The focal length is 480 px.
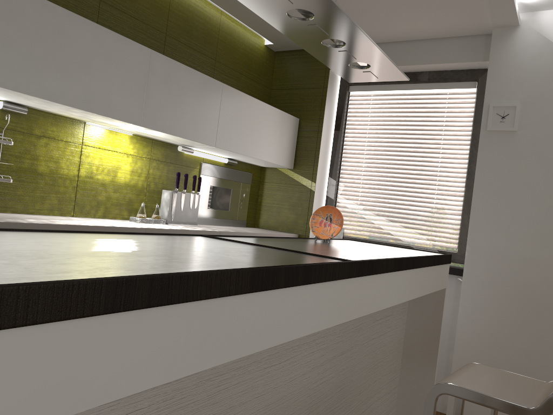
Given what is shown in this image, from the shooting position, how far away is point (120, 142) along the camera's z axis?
9.66ft

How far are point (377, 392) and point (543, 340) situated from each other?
1.20 m

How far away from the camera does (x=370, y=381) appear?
2.43 metres

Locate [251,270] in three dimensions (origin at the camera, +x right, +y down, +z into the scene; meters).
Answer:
(-0.05, 0.14, 1.03)

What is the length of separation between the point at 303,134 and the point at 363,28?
38.8 inches

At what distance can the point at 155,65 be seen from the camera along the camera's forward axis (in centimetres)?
268

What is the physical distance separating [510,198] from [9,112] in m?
2.97

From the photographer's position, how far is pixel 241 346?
1.04 metres

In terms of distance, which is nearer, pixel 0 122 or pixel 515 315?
pixel 0 122

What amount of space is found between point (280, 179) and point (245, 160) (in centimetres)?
46

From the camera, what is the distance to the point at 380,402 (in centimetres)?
261

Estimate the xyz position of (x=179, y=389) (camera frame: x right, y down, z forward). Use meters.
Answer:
(-0.24, 0.45, 1.19)

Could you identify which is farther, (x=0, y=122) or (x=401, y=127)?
(x=401, y=127)

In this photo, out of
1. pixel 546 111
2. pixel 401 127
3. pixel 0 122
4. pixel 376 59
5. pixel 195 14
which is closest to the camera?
pixel 376 59

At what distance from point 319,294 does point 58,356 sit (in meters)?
0.80

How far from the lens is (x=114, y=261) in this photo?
921 millimetres

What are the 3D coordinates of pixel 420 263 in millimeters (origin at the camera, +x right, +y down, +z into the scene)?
(665, 261, 2214)

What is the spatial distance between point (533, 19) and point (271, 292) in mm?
2973

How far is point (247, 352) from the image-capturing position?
1061mm

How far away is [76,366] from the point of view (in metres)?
0.68

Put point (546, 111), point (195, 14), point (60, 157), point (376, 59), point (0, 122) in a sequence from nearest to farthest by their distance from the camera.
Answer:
point (376, 59) < point (0, 122) < point (60, 157) < point (546, 111) < point (195, 14)

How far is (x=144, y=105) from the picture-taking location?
2643mm

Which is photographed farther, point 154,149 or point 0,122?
point 154,149
